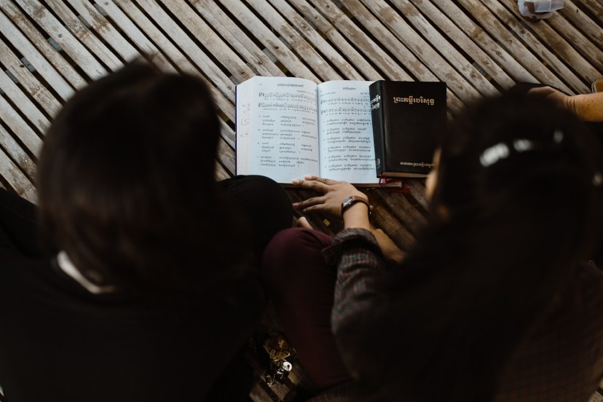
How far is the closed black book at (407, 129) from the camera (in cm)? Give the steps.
Opposite edges: (407, 81), (407, 178)
Actual size ≈ 26.2 cm
Apparent size = 178 − 81 = 97 px
Focal length ≈ 500 px
Distance = focal length × actual size ÷ apparent size = 500 × 26.2 ÷ 97 = 135.1 cm
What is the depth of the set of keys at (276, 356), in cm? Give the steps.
Opposite edges: (272, 333), (275, 385)
Actual size ≈ 13.2 cm
Apparent size = √((275 − 272)² + (385 − 333)²) = 52 px
Distance = focal length × actual size ÷ apparent size = 500 × 13.2 ÷ 52 = 126.9 cm
